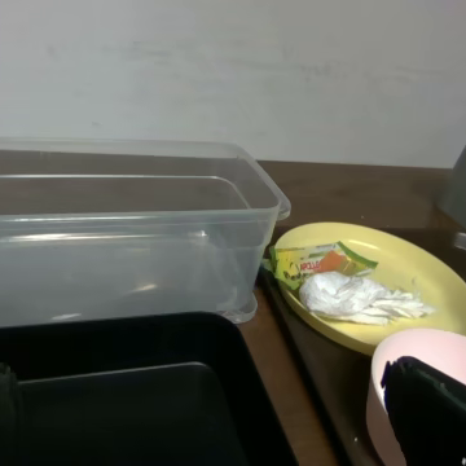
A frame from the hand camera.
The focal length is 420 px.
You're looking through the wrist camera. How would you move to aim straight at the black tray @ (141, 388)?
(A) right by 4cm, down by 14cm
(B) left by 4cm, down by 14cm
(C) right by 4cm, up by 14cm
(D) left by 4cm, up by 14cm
(B) left by 4cm, down by 14cm
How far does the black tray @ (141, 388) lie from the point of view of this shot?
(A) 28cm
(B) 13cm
(A) 28cm
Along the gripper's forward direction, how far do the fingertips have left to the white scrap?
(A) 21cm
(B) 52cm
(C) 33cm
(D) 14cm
(A) 21cm
